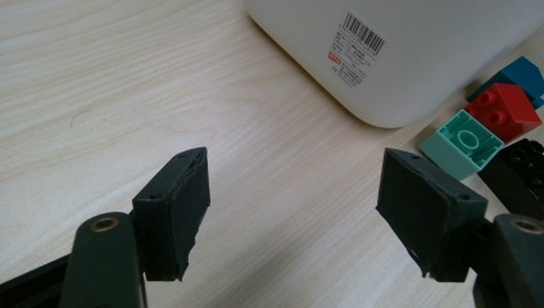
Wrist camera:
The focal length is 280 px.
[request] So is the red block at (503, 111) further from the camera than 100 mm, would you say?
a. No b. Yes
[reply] b
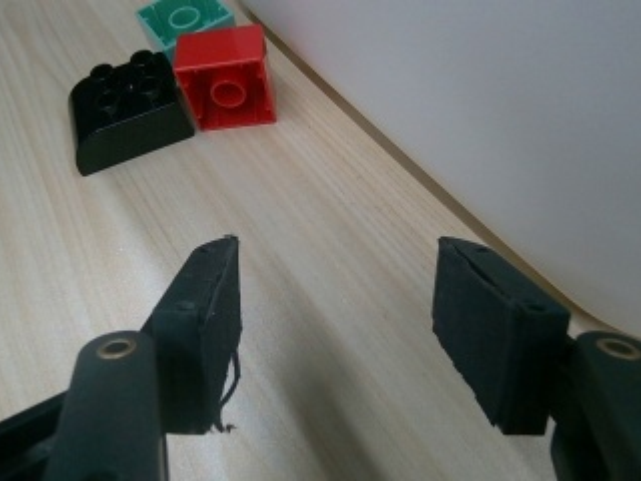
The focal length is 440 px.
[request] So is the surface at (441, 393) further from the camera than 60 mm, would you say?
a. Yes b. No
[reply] a
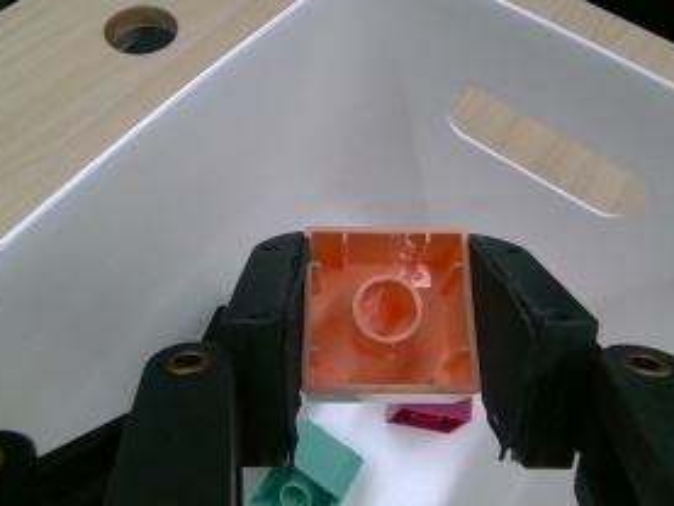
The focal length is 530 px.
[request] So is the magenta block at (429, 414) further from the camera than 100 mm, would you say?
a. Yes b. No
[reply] a
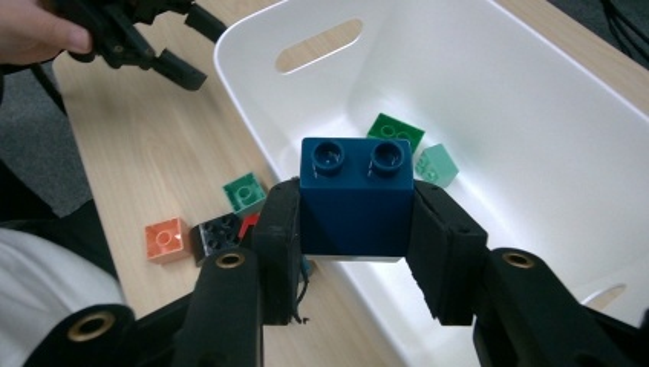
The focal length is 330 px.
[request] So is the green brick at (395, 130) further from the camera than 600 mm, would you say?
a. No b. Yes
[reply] a
